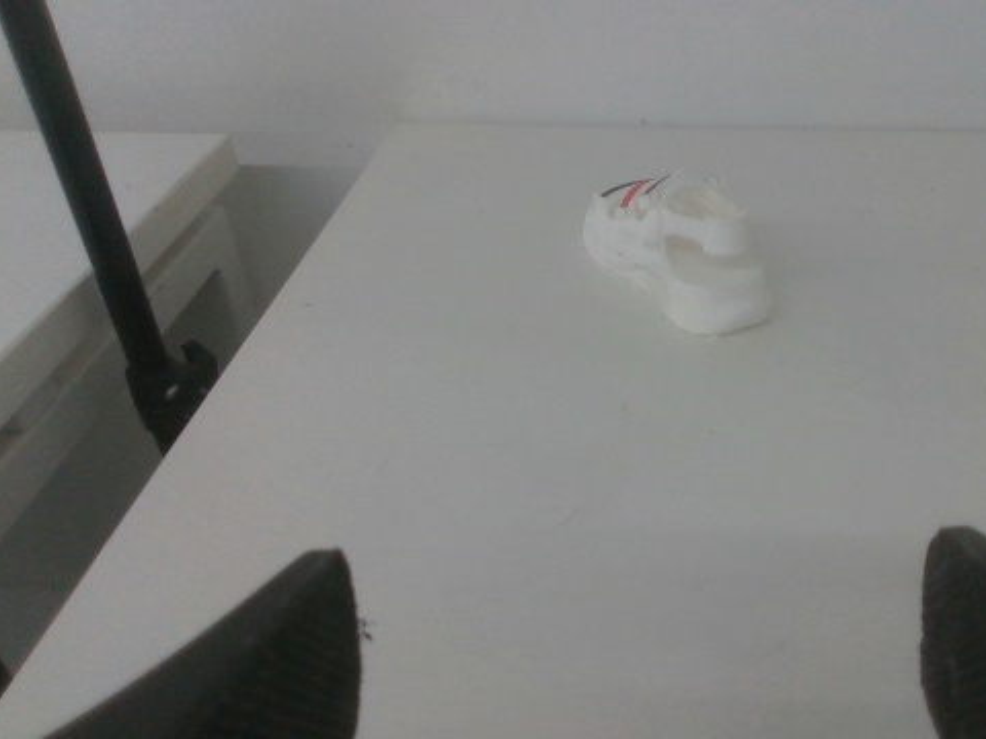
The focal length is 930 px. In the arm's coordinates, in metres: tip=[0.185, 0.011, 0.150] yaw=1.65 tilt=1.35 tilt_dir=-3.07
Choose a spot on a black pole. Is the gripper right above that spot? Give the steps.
Black pole: pixel (95, 226)
Where the gripper would land: below the picture
Error right in the picture ≈ -0.240 m
Error up in the picture ≈ 0.312 m
Picture right, in the arm's axes = (cos(yaw), sin(yaw)) = (cos(1.65), sin(1.65)) = (-0.079, 0.997)
Picture up, in the arm's axes = (-sin(yaw), cos(yaw)) = (-0.997, -0.079)
Move = error right × picture right + error up × picture up = -0.240 × (-0.079, 0.997) + 0.312 × (-0.997, -0.079) = (-0.292, -0.264) m
Target = tip + move = (0.185, 0.011) + (-0.292, -0.264) = (-0.107, -0.253) m
Length of the move = √((-0.292)² + (-0.264)²) = 0.394 m
Lined up (within 0.02 m)? 0.394 ≥ 0.02, so no
